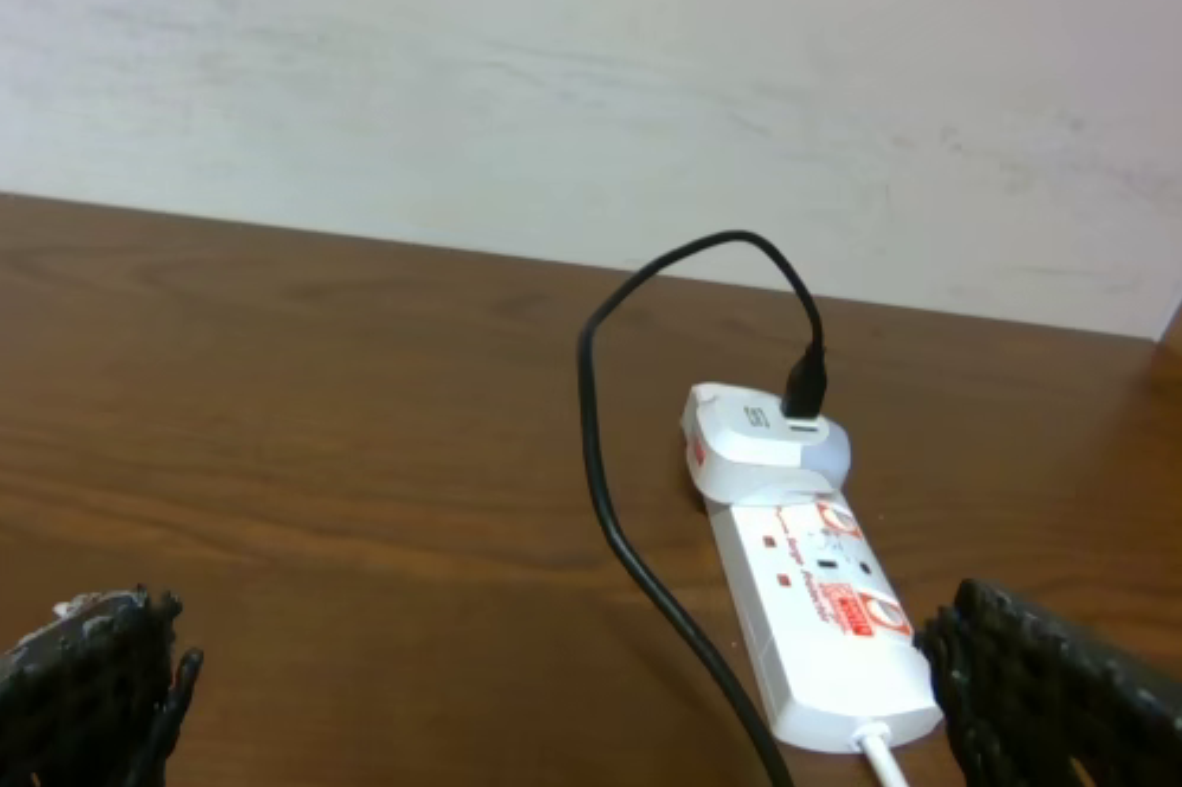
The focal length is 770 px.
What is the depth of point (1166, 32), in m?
0.517
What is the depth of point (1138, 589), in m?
0.369
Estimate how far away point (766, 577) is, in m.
0.309
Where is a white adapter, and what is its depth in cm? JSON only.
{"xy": [842, 669], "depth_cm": 27.2}
